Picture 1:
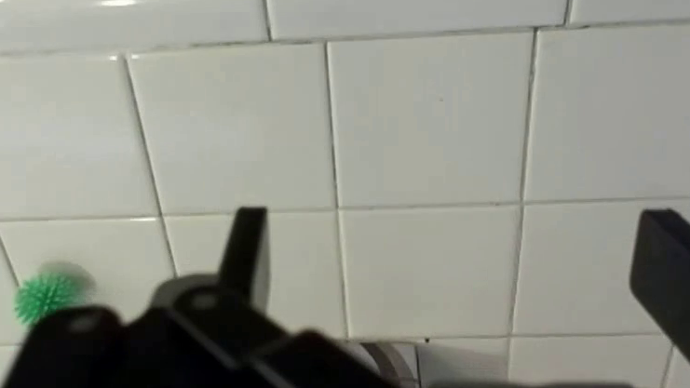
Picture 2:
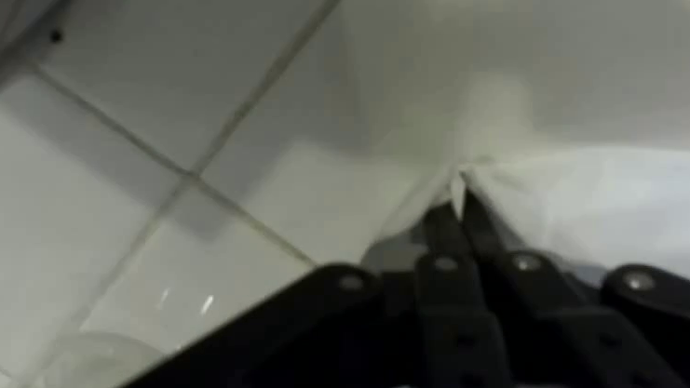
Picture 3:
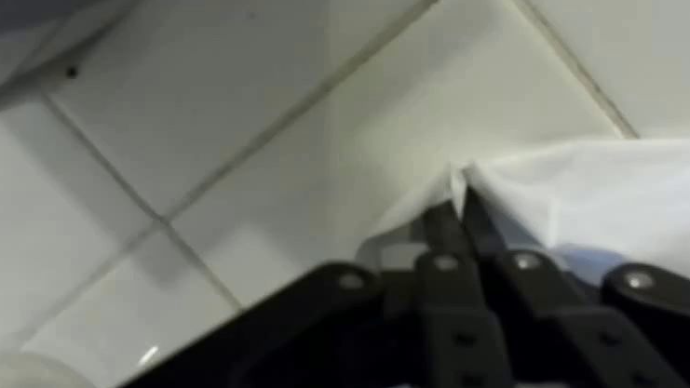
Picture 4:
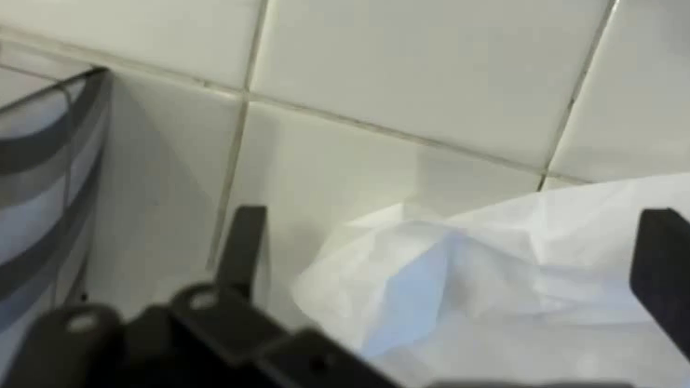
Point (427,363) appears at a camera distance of 10.6 in.
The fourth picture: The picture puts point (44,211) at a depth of 8.1 in.
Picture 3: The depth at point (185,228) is 7.6 in.
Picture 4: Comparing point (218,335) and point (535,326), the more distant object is point (535,326).
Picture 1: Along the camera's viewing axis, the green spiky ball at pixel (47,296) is 17.3 in out.
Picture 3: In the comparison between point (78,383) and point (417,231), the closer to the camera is point (417,231).
